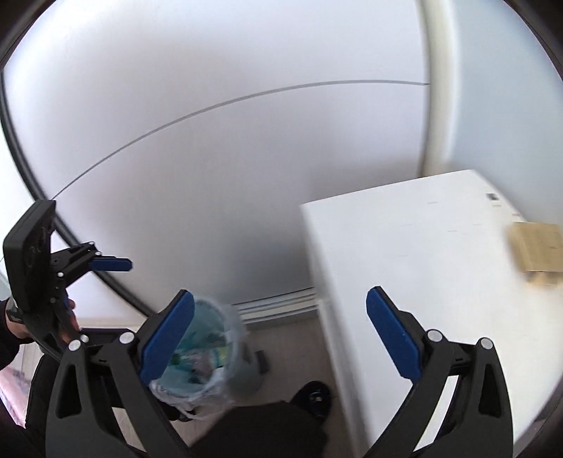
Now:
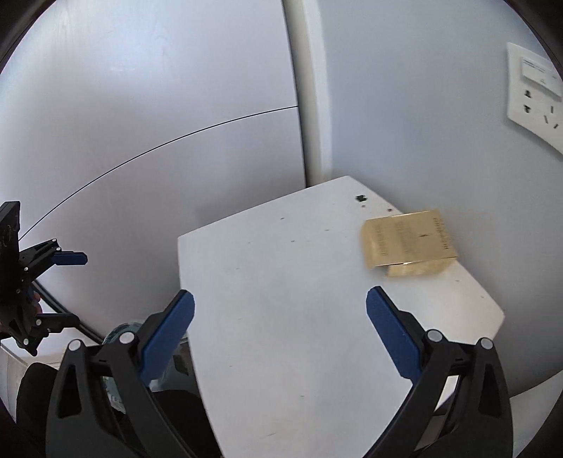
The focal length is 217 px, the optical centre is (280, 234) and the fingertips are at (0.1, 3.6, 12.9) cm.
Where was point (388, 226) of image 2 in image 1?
[531, 232]
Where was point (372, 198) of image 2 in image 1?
[502, 199]
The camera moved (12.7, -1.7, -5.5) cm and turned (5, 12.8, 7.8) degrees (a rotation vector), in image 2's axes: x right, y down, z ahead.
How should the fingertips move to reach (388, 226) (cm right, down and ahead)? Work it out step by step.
Same point in image 1: (531, 232)
Lens distortion: too large to triangulate
Estimated depth ≈ 23.0 cm
Right of the camera ≈ 12.5 cm
Down from the camera ≈ -0.9 cm
Offset = (right, down, depth) - fingertips = (12.5, -0.9, 23.0) - (0.1, 3.6, 12.9) = (12.4, -4.5, 10.1) cm
Between the fingers? no
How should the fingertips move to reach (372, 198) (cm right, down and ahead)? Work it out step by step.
Same point in image 1: (502, 199)
Lens distortion: too large to triangulate
Estimated depth ≈ 32.2 cm
Right of the camera ≈ 14.7 cm
Down from the camera ≈ -5.6 cm
Offset = (right, down, depth) - fingertips = (14.7, -5.6, 32.2) - (0.1, 3.6, 12.9) = (14.6, -9.2, 19.3) cm
Between the fingers? no
